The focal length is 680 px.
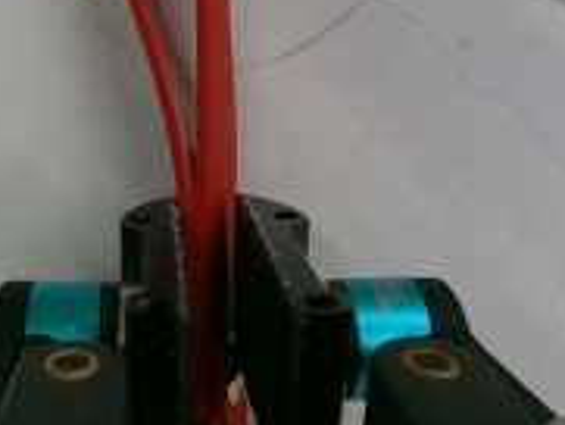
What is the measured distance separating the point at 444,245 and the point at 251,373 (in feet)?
0.153

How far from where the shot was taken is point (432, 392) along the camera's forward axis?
0.222 feet

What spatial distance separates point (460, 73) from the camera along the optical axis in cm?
12.7

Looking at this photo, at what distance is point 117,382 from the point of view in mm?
63

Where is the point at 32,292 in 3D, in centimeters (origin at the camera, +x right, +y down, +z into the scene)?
(-3.0, 1.0, 7.9)

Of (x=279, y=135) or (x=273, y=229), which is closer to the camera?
(x=273, y=229)

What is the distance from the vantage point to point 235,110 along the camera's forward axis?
0.107m

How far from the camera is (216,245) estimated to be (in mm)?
93

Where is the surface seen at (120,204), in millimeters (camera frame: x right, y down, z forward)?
(-27, -1, 112)

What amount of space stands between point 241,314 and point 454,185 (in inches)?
1.94

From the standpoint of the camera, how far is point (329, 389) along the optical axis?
75 millimetres

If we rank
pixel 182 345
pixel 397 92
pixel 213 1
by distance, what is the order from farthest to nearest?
1. pixel 397 92
2. pixel 213 1
3. pixel 182 345

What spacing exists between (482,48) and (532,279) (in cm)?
4.1

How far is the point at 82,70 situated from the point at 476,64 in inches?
2.69

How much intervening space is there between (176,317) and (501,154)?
2.92 inches

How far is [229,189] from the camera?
0.096m

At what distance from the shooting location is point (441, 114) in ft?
0.409

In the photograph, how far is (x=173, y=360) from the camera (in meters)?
0.072

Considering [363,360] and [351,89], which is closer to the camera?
[363,360]

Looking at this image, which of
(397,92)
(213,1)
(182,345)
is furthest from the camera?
(397,92)

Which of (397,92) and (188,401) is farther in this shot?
(397,92)

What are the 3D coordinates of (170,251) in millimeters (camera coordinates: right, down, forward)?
(-14, 5, 81)

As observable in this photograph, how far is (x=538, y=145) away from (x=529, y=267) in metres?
0.021
